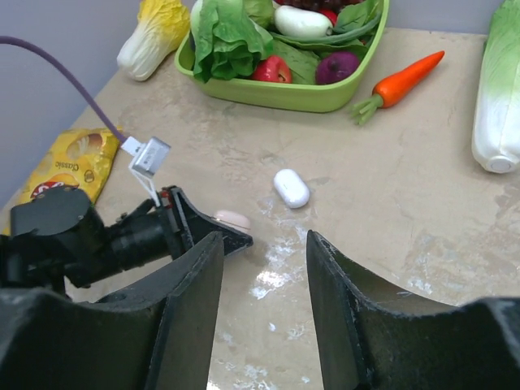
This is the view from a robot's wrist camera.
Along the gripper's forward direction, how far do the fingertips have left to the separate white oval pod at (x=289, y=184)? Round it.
23 cm
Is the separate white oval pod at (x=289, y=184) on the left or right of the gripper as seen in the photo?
right
